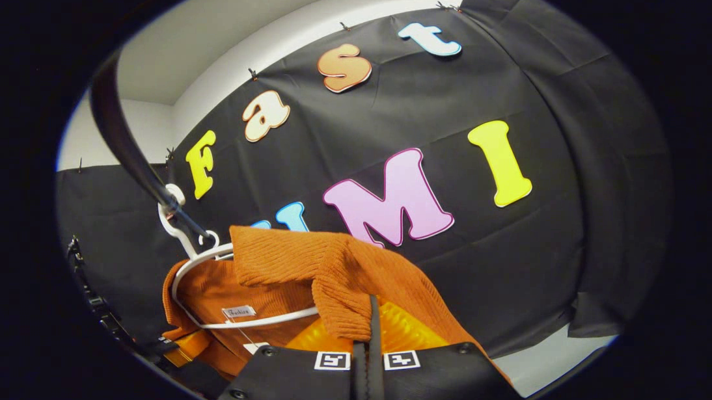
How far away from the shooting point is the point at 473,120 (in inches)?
21.84

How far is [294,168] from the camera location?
70.8 cm

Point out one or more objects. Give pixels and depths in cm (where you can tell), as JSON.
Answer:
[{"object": "rail", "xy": [129, 150]}, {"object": "sweater", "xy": [297, 273], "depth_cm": 11.7}, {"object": "hanger", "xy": [178, 285]}]

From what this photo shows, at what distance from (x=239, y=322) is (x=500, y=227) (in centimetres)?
70.0

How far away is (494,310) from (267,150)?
1126 mm

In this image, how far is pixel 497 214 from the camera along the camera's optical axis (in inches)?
21.40

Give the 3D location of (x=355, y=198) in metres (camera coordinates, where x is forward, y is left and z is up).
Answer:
(0.646, 0.003, 0.005)

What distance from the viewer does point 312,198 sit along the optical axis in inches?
27.17

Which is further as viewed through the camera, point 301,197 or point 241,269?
point 301,197

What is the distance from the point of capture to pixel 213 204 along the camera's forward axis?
80.2 cm

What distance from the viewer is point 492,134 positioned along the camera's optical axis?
535 millimetres

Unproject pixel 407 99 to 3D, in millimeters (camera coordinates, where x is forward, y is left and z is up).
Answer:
(612, -169, 387)

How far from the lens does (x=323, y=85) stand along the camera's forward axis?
68.6 centimetres

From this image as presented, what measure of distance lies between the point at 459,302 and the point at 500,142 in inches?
25.05

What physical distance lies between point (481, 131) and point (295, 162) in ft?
2.111

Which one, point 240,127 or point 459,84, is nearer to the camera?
point 459,84

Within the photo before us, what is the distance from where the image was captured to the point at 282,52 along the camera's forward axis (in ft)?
2.660

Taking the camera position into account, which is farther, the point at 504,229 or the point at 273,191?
the point at 273,191
